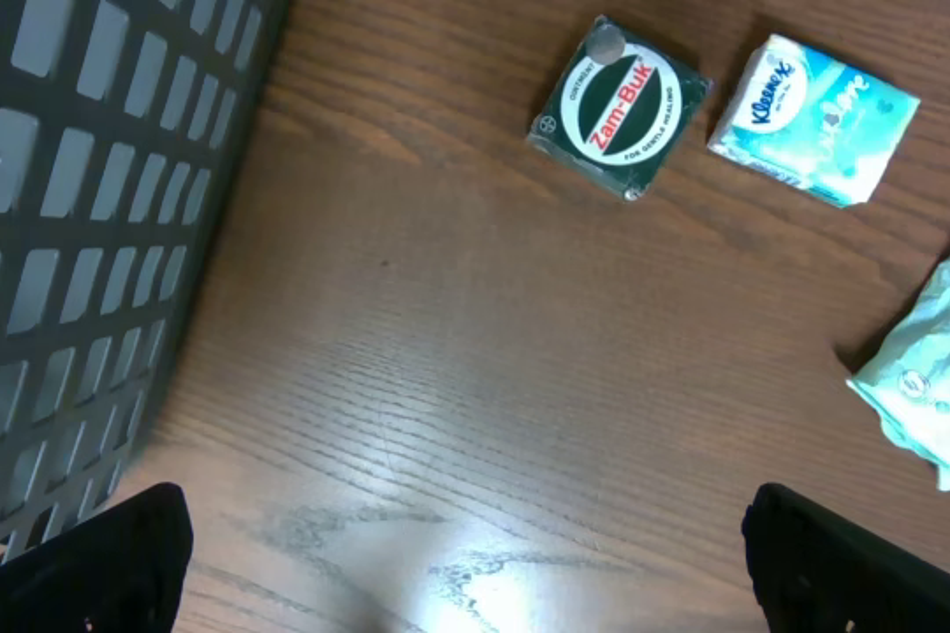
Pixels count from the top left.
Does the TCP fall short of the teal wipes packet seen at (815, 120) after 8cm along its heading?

Yes

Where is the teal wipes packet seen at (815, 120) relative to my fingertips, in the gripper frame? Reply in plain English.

The hand-frame displacement from the fingertips to the teal wipes packet seen at (815, 120) is 16.1cm to the right, 4.0cm up and 20.1cm forward.

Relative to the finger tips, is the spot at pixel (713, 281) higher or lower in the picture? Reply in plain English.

The spot at pixel (713, 281) is higher in the picture.

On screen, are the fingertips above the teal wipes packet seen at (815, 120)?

No.

